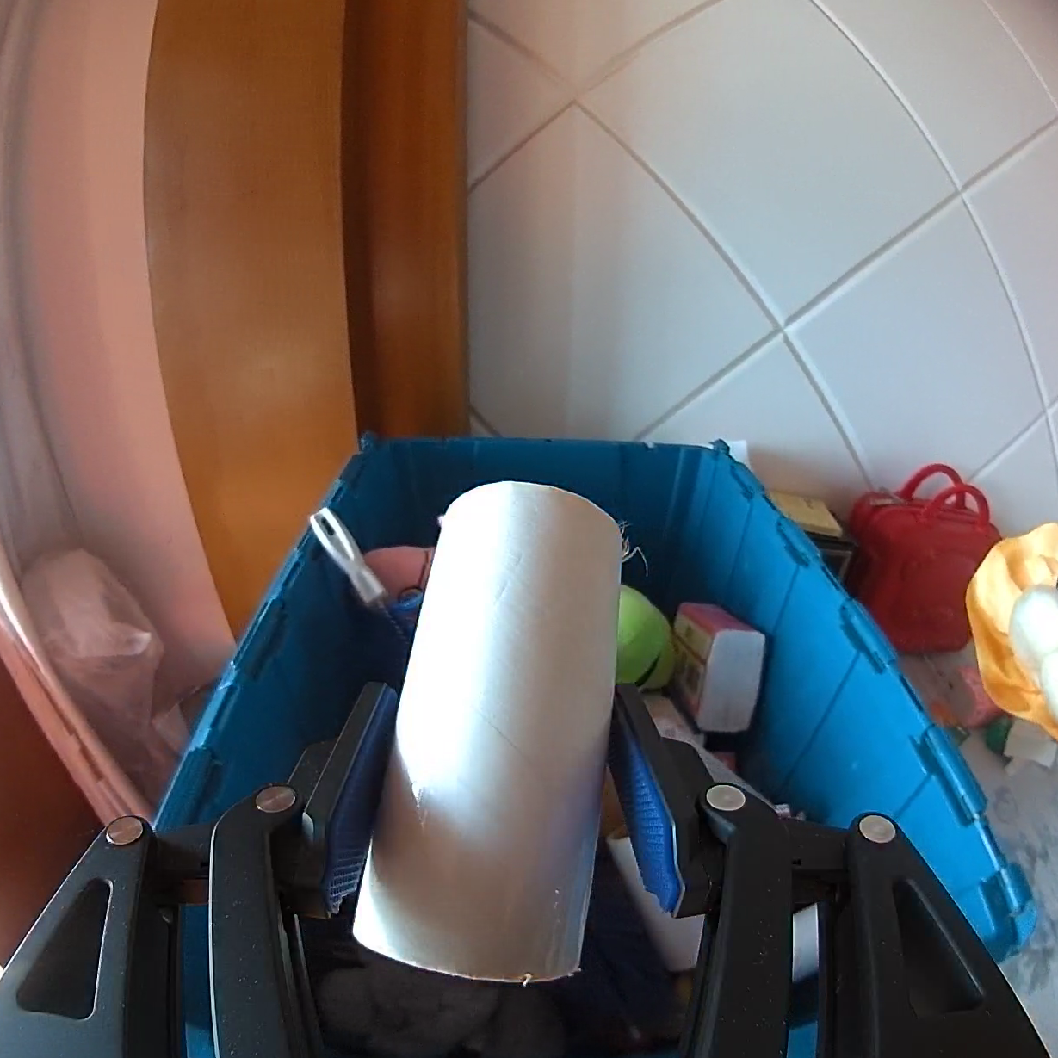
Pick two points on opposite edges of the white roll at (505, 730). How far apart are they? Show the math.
Real size ≈ 4.1 cm
Edge pixels: (397, 713), (605, 747)
Size in the image = √((605 - 397)² + (747 - 713)²) = 211 px
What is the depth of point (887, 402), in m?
0.625
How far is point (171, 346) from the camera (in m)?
0.572
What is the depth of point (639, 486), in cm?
59.6
